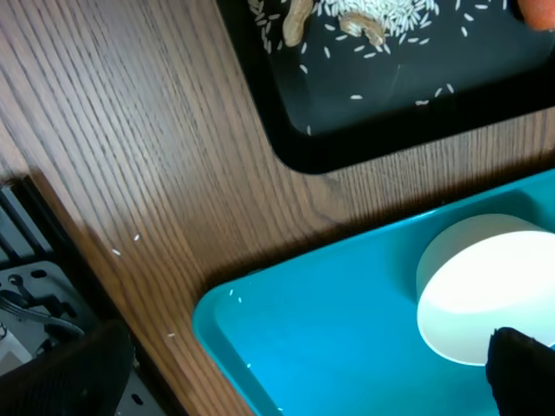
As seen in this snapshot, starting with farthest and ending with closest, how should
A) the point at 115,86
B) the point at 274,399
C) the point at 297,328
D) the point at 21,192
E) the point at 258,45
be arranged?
the point at 274,399
the point at 297,328
the point at 21,192
the point at 115,86
the point at 258,45

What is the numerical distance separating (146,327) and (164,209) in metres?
0.123

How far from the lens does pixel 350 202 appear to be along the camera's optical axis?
26.7 cm

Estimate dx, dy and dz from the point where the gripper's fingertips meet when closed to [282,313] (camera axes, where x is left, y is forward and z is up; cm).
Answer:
(0.3, 22.4, -5.6)

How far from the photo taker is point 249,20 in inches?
8.24

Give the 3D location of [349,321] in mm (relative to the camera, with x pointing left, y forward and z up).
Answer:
(-63, 321, -99)

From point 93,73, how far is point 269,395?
0.318 metres

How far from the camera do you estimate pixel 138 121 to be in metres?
0.247

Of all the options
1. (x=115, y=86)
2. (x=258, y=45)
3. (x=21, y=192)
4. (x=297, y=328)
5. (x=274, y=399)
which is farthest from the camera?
(x=274, y=399)

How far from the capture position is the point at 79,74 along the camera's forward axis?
23.5 cm

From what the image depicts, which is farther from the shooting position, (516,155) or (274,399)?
(274,399)

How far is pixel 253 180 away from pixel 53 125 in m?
0.131

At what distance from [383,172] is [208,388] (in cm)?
27.3

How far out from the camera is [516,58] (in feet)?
0.691

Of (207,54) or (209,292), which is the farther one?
(209,292)

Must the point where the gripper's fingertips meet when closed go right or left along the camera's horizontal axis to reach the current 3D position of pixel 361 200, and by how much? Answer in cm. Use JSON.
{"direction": "right", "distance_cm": 5.3}

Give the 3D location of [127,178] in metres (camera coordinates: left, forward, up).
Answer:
(0.102, 0.267, 0.020)

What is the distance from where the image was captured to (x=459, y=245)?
23.9 centimetres

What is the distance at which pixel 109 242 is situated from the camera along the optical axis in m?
0.293

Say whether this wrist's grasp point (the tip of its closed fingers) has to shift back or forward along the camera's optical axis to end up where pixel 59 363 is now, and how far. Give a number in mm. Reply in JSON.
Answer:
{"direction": "back", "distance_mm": 22}

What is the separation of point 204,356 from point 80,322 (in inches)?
4.31

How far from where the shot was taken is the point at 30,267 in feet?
0.908

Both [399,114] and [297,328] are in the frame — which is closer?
[399,114]

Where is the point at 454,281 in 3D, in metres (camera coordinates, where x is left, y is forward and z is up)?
(-0.138, 0.279, -0.057)

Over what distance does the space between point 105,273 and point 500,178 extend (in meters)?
0.307

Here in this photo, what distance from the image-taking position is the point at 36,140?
25.6cm

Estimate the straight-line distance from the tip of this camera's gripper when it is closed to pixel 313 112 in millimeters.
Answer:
167
